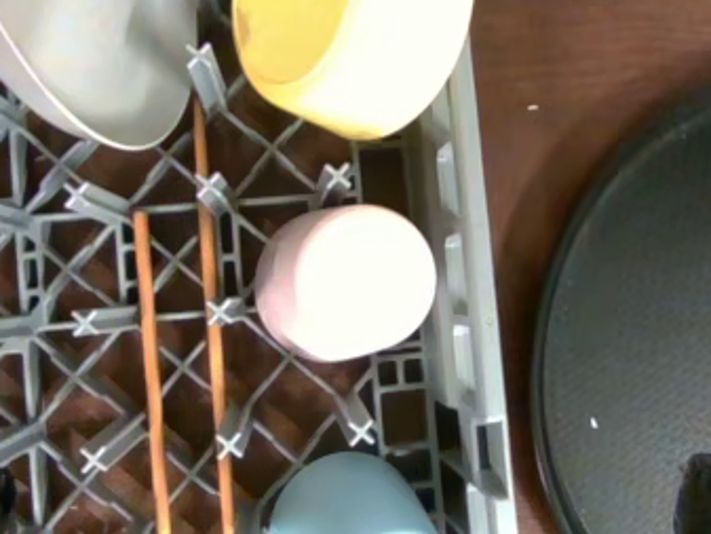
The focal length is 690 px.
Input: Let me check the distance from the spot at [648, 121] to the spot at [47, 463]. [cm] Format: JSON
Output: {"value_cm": 36.7}
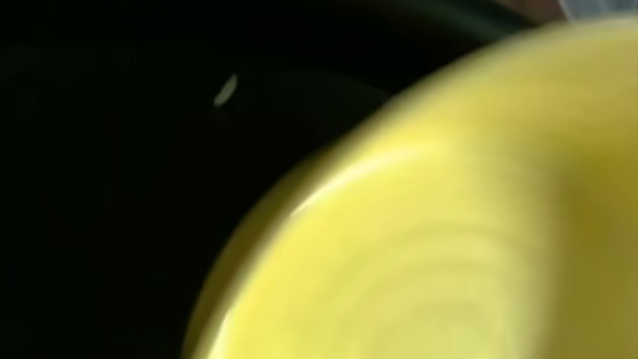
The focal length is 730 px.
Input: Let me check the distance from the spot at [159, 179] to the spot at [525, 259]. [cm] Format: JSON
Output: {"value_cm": 6.8}
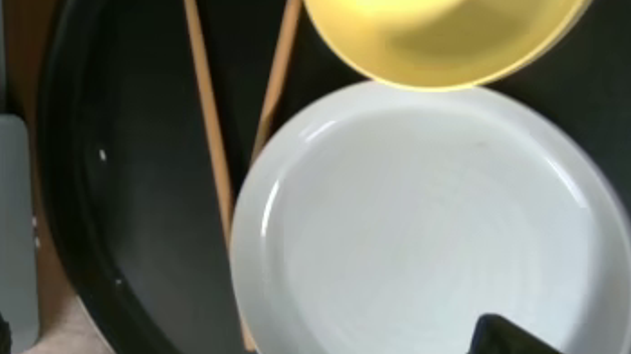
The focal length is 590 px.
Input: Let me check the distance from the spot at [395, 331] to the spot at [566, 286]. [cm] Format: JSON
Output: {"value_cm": 8.3}
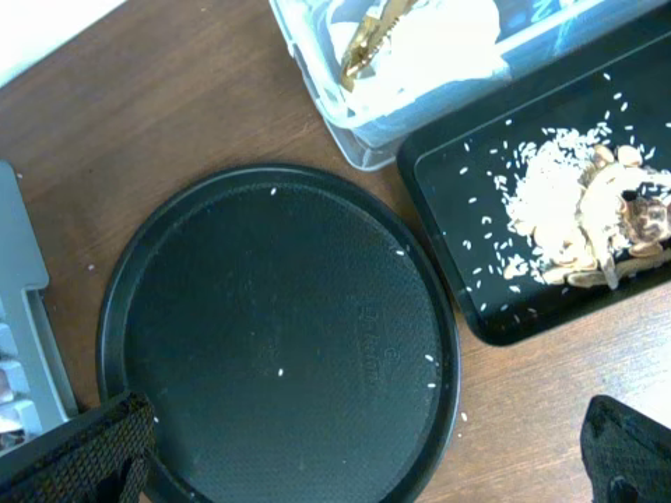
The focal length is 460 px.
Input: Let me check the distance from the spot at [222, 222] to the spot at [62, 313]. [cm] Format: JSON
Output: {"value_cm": 22.1}
